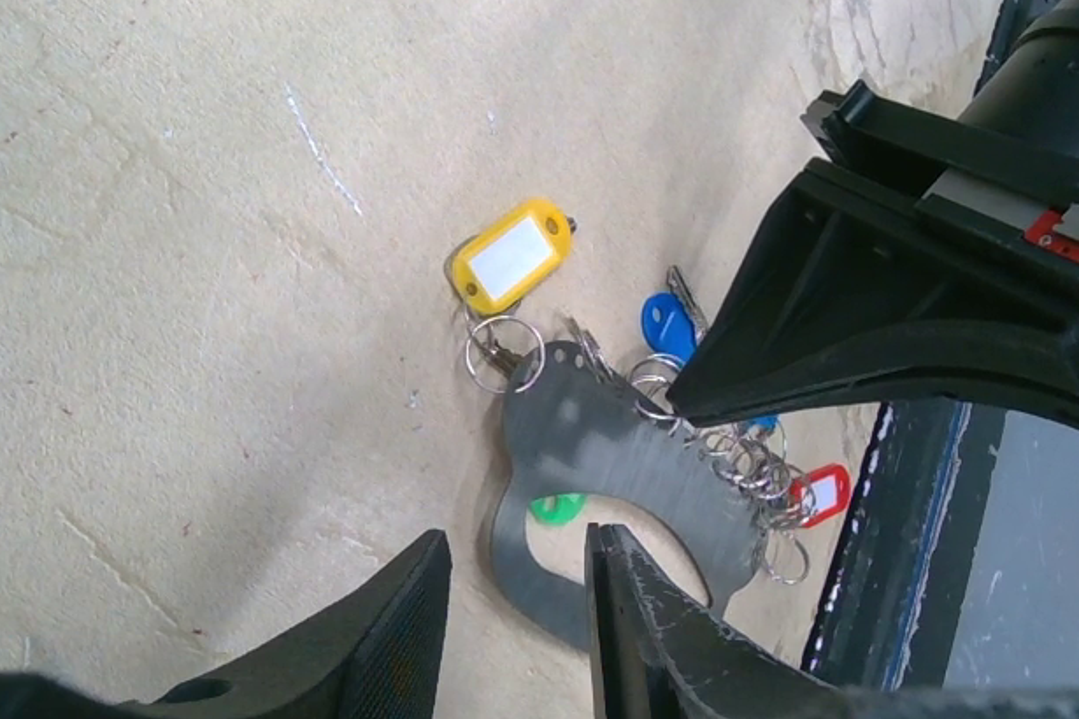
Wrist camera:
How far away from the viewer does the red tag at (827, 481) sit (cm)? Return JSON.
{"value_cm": 33.9}
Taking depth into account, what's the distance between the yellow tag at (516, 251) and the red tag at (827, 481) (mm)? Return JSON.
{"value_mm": 188}
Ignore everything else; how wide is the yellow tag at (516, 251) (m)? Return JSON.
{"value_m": 0.022}
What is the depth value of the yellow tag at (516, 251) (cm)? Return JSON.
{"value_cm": 23.3}
